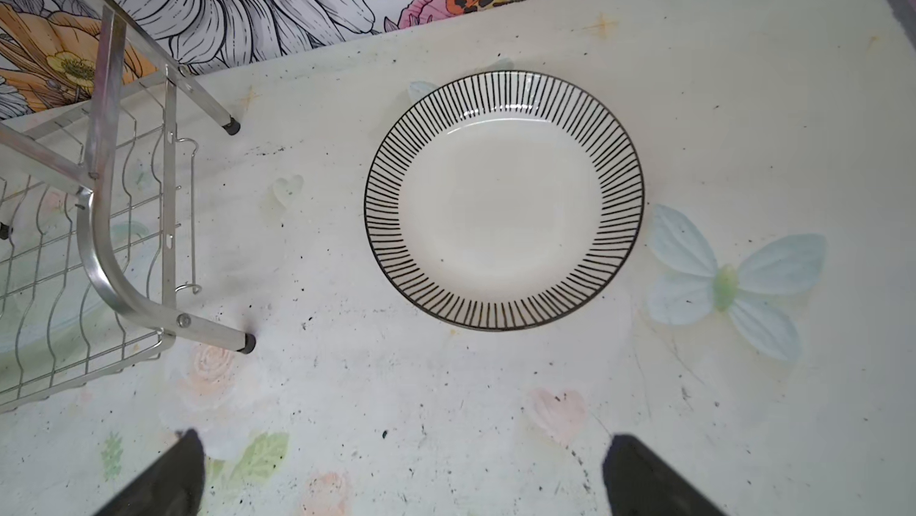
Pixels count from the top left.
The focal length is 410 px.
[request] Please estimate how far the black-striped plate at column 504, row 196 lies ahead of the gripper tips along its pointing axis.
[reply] 254 millimetres
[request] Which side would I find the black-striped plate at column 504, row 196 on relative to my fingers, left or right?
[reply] right
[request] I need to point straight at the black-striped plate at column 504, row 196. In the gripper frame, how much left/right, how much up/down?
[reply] right: 87 millimetres, down: 48 millimetres
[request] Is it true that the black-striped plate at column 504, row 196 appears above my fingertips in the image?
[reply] yes
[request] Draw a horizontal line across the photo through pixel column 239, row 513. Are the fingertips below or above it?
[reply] above
